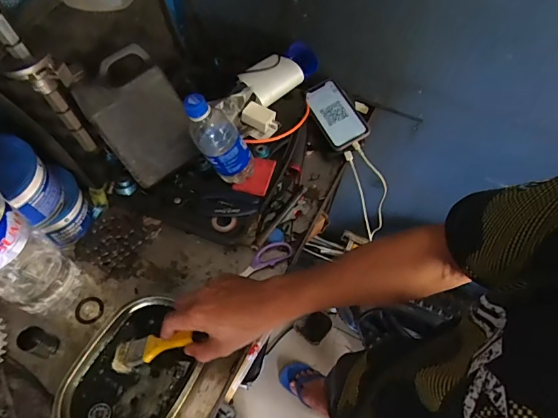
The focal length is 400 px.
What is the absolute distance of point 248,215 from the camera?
627mm

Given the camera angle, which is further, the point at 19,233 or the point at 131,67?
the point at 131,67

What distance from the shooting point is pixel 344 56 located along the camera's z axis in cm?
77.8

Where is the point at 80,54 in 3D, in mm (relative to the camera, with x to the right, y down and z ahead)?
(-296, -230, 596)

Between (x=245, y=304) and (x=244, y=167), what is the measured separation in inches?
9.81

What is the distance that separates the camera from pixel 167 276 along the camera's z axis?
63.9 cm

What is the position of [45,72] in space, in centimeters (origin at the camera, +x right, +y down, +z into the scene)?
(-28.6, -16.7, 49.0)

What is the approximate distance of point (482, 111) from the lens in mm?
741

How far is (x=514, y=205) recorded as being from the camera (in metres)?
0.336

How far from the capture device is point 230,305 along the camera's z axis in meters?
0.453

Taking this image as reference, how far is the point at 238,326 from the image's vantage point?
1.483ft

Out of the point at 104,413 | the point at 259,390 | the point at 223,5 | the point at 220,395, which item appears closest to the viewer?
the point at 104,413

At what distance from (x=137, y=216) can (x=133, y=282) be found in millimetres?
115

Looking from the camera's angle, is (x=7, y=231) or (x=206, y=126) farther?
(x=206, y=126)

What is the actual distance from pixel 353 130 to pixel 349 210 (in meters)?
0.447

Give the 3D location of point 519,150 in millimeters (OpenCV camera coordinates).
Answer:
(457, -112, 750)

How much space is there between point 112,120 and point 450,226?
48.3 cm

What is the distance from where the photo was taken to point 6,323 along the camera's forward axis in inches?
23.16

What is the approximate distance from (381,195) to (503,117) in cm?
26.2

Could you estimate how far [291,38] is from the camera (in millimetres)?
810

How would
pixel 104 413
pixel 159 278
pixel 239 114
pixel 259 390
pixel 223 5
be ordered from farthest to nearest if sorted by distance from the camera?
pixel 259 390 → pixel 223 5 → pixel 239 114 → pixel 159 278 → pixel 104 413

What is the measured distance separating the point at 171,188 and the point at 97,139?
0.135 metres

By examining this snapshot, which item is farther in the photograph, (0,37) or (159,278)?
(159,278)
